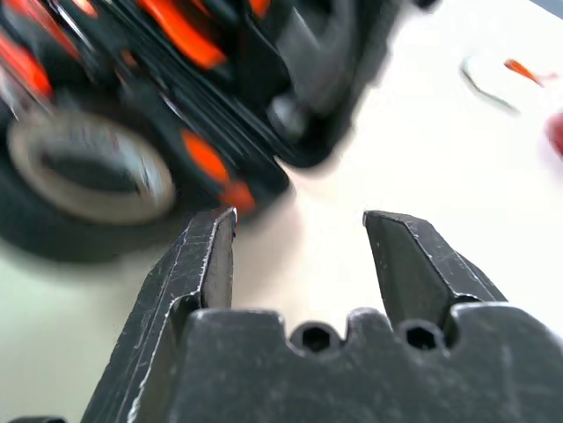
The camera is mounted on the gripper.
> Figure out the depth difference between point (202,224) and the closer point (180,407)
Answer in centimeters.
3.6
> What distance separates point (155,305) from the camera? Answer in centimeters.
6.2
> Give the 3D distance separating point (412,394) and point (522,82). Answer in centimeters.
47.9
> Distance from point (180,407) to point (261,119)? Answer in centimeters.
13.8
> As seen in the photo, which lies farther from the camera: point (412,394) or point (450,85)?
point (450,85)
